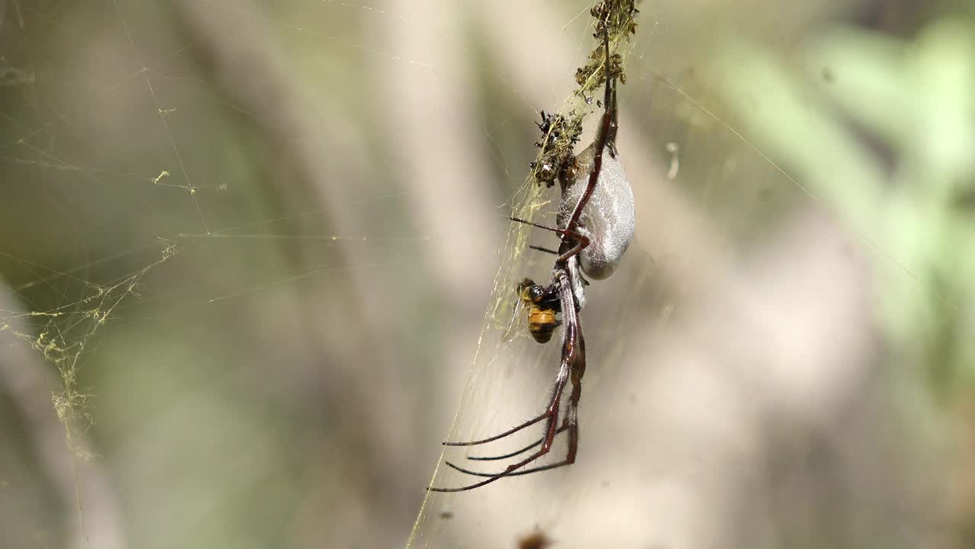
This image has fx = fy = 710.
What gripper opening do I need for the bee @ column 539, row 309? Measure in centimeters.
0.5

From end to end, how long is the spider @ column 575, row 255? Measure in centimeters.
6.9

